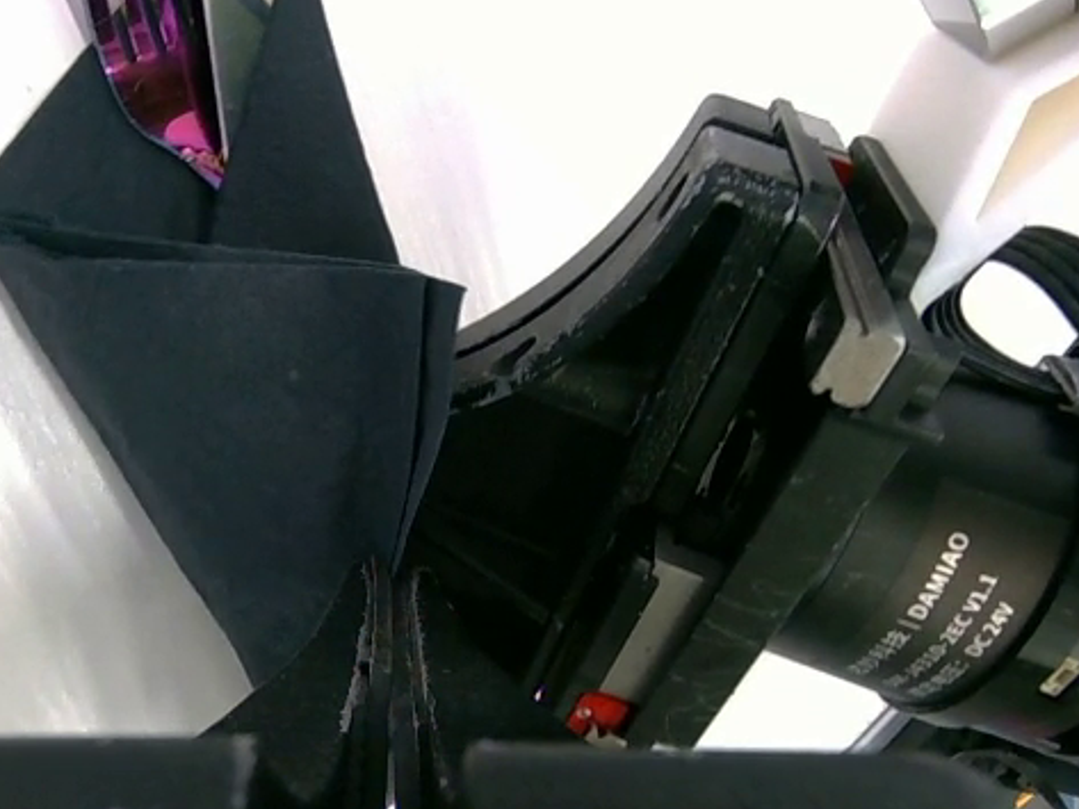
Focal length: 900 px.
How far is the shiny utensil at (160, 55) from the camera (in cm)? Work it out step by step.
True span ≈ 2.0 cm
Edge pixels: (107, 73), (198, 43)
Span in the image = √((198 - 107)² + (73 - 43)²) = 96 px
Distance from the camera = focal length · true span / span in the image = 900 · 2.0 / 96 = 18.8 cm
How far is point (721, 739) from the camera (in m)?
0.289
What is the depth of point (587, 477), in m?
0.139
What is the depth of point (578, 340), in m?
0.125
